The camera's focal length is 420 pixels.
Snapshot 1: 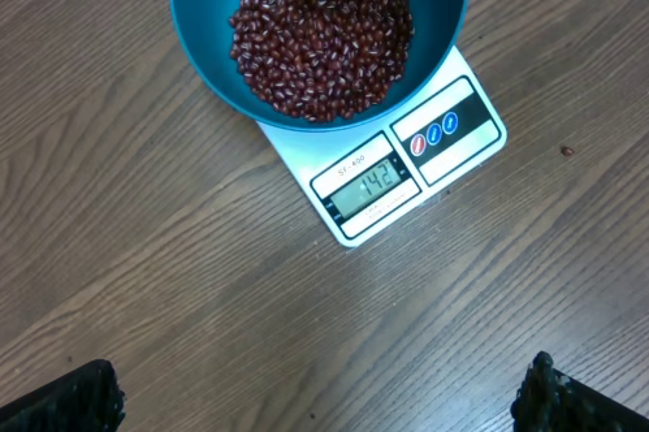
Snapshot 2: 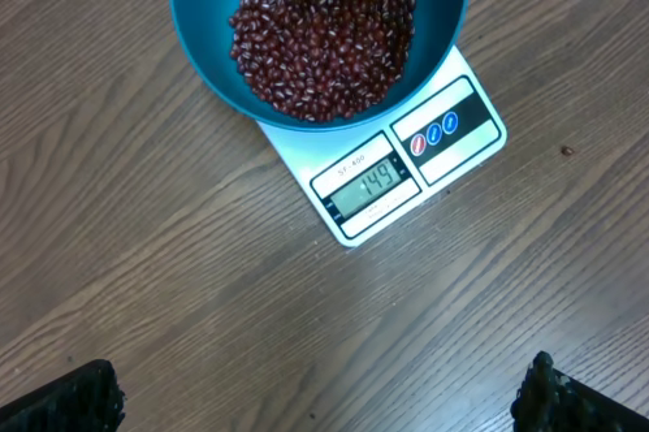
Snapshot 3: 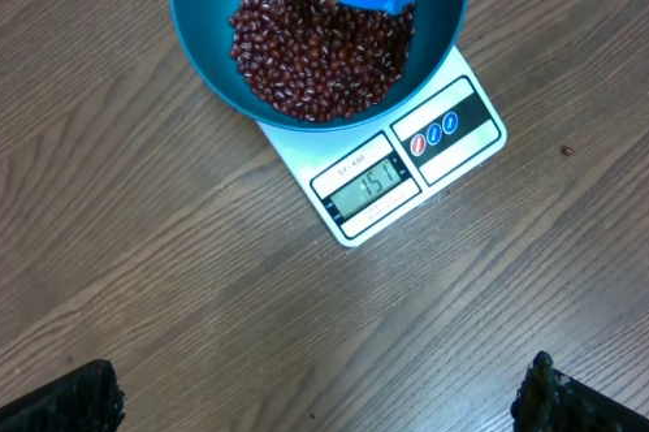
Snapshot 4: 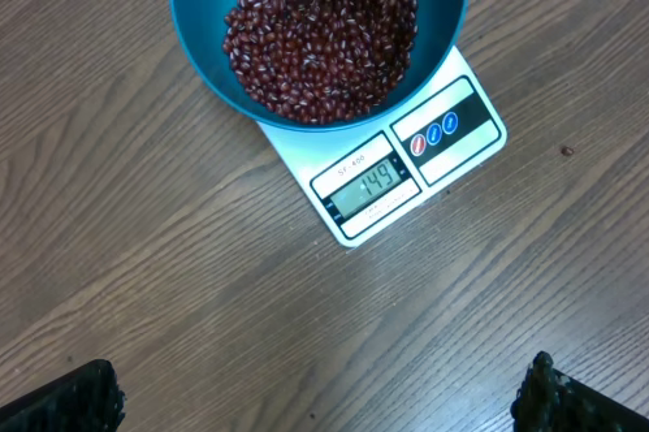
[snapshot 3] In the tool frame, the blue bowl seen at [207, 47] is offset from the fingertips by 3.0 inches to the left, 2.4 inches up and 8.7 inches forward.
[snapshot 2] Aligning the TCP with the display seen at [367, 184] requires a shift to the right.
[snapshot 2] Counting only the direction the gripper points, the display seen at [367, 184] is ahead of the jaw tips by 9.3 inches.
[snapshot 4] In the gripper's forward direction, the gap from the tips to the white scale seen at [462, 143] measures 9.7 inches.
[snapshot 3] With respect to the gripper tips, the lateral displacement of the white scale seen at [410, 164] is 2.5 inches to the right.
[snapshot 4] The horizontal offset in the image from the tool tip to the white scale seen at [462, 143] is 4.0 inches to the right.
